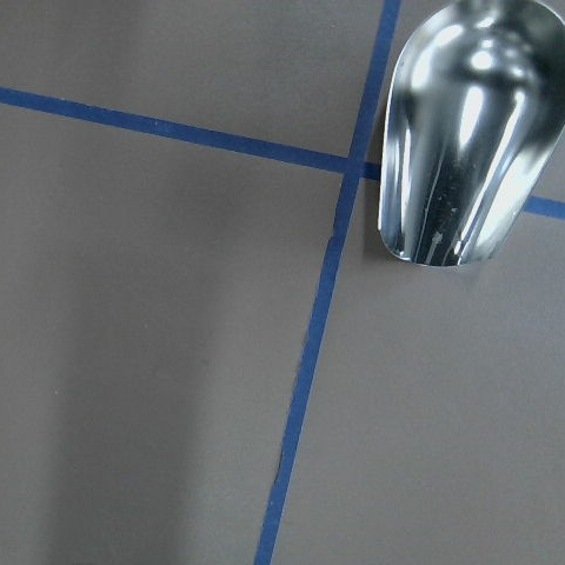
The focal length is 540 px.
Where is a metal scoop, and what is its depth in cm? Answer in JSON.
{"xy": [473, 118], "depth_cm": 30.2}
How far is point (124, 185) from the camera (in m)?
0.343
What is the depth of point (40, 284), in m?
0.348
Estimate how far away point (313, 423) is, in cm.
33.7
